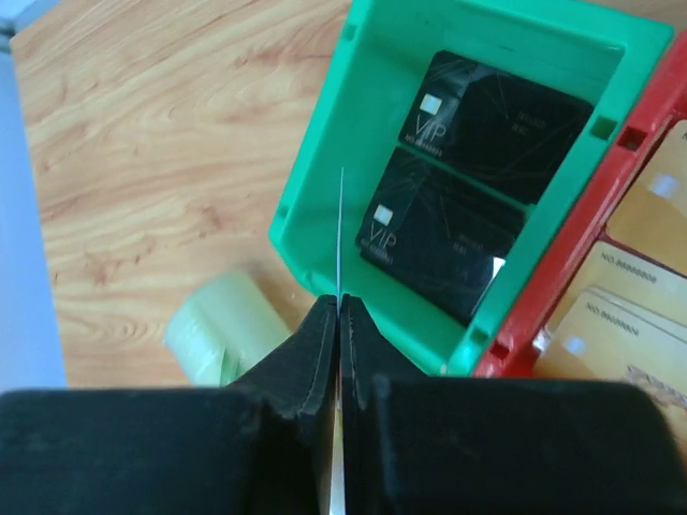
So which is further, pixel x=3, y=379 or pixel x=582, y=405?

That's pixel x=3, y=379.

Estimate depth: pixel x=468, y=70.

Close to 25.0 cm.

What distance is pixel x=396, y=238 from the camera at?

About 28.2 cm from the camera.

